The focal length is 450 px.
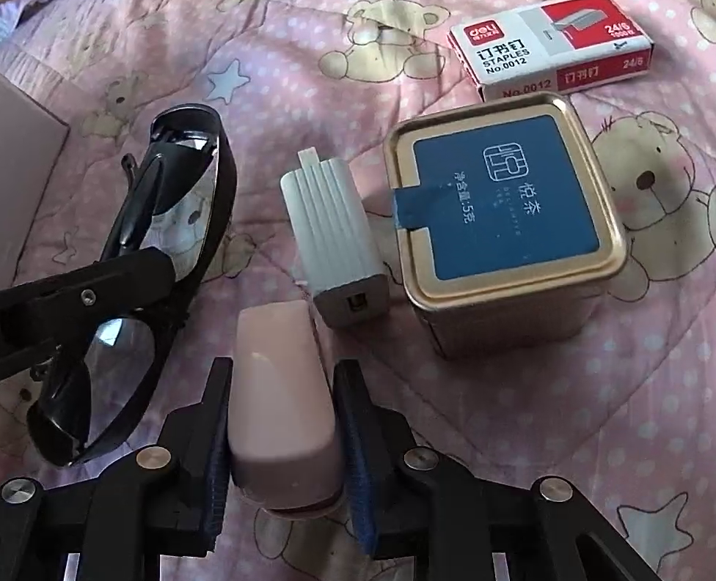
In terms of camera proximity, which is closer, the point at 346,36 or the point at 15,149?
the point at 346,36

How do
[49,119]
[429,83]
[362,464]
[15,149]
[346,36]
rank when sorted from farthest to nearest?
[49,119] → [15,149] → [346,36] → [429,83] → [362,464]

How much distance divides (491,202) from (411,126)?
0.028 metres

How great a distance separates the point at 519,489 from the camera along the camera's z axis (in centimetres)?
7.7

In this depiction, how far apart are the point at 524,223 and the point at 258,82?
15.7cm

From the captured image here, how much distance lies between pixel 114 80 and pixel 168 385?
0.725ft

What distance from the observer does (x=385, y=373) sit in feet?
0.439

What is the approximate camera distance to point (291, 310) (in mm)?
124

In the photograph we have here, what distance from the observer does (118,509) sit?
58mm

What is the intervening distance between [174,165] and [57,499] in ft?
0.398

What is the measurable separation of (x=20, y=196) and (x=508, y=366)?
0.274 m

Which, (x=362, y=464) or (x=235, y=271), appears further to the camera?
(x=235, y=271)

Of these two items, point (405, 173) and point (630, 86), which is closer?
point (405, 173)

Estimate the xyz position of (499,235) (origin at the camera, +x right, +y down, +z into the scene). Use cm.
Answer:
(2.9, -1.1, 8.8)

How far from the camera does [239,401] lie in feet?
0.317

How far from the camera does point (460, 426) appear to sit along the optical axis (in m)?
0.122

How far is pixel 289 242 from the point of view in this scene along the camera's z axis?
16.0cm

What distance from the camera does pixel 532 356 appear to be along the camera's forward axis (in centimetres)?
12.3

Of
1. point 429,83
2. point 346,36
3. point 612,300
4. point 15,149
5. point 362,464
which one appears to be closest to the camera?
point 362,464

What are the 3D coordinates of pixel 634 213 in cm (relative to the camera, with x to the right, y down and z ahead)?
(8.9, -2.2, 12.3)

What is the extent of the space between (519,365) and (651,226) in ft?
0.201

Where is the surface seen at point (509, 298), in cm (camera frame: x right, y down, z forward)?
(2.9, 0.2, 8.4)

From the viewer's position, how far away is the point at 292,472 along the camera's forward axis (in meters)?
0.083
